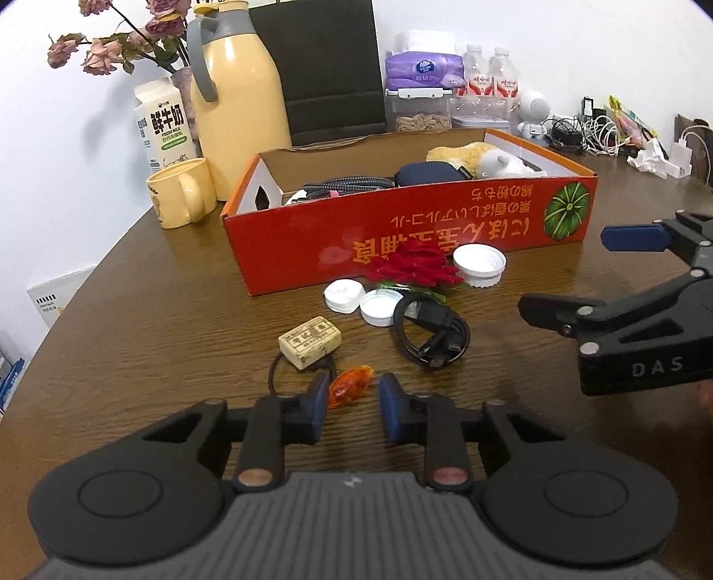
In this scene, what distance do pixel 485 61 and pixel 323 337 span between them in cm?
70.9

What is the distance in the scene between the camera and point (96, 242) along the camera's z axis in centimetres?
70.9

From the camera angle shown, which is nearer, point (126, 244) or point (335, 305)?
point (335, 305)

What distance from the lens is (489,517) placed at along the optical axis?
1.79 inches

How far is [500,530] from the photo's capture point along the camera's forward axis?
4.2cm

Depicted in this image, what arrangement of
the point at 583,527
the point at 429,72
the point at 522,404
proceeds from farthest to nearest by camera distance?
the point at 429,72 > the point at 522,404 > the point at 583,527

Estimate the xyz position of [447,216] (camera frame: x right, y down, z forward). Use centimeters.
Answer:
(7.0, -6.1, 23.7)

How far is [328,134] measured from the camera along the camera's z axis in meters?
0.544

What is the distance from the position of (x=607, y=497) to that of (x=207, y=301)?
11.19 inches

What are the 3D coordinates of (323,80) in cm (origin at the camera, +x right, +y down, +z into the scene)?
(-5.3, -37.7, 48.6)

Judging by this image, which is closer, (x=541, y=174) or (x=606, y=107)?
(x=541, y=174)

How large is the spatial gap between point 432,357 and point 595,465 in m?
0.125

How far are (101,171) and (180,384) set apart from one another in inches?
29.67

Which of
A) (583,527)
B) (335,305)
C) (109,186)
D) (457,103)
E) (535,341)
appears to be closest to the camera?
(583,527)

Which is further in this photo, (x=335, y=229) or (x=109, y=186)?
(x=109, y=186)

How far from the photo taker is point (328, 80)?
487mm

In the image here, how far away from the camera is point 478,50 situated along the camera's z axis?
1.698ft

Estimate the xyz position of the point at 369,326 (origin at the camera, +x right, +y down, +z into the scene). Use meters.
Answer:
(0.010, 0.018, 0.218)

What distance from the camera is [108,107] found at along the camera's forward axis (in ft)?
1.694

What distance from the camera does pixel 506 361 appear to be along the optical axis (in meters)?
0.180

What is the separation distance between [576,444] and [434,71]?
58.4 cm

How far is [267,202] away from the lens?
34.4 centimetres

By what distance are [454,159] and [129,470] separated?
407 millimetres
